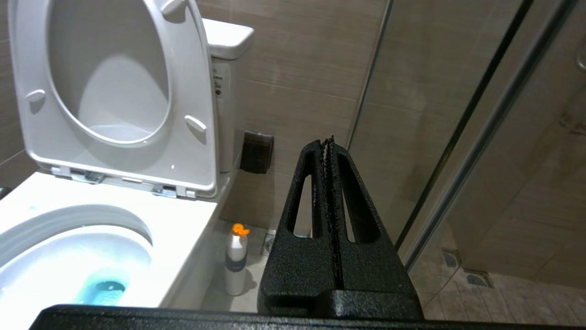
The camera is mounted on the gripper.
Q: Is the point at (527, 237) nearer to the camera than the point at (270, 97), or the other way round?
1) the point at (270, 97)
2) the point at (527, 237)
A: 1
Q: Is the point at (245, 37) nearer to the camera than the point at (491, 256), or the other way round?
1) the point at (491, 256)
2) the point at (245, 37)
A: 2
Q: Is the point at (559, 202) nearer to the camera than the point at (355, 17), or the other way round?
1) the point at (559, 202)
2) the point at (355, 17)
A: 2
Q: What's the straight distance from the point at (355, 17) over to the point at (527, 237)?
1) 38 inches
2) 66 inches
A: 1
